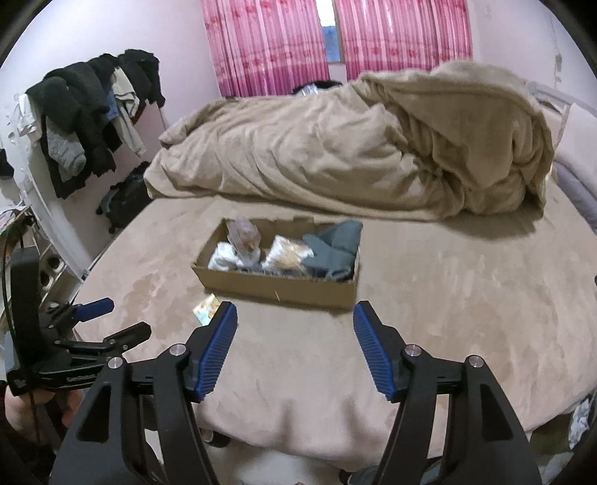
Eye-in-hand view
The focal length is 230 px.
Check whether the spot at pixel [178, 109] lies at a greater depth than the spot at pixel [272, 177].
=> yes
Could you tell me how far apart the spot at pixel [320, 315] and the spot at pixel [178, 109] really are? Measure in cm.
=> 245.0 centimeters
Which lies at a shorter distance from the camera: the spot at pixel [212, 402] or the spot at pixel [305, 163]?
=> the spot at pixel [212, 402]
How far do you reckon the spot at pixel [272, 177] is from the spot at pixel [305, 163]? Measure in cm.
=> 8.6 centimeters
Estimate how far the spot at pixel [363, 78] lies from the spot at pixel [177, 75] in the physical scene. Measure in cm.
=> 226.5 centimeters
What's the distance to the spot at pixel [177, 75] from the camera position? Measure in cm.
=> 167.9 centimeters
